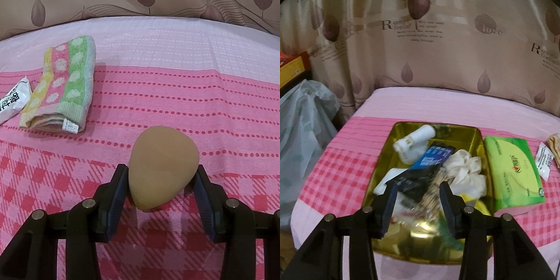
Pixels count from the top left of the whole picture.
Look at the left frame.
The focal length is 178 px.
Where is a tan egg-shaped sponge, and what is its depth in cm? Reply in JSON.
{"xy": [162, 171], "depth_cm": 9.1}
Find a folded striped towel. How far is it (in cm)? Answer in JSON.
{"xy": [63, 84], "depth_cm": 15.1}
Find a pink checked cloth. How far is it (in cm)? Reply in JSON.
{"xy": [247, 107], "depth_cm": 16.8}
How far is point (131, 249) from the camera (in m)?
0.088
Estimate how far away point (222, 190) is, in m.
0.086
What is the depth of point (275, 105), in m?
0.172
